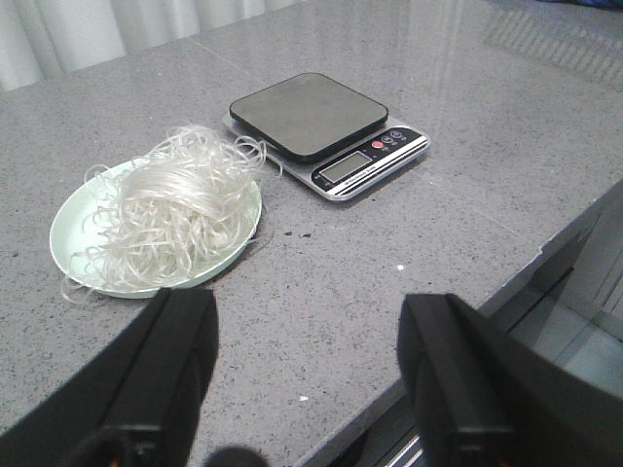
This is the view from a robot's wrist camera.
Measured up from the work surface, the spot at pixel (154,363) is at 0.229 m.
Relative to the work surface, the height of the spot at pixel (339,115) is 0.036 m.
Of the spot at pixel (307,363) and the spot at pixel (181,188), the spot at pixel (181,188) is higher.
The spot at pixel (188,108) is 0.000 m above the work surface.
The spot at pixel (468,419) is 0.228 m above the work surface.
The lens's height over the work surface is 0.304 m.
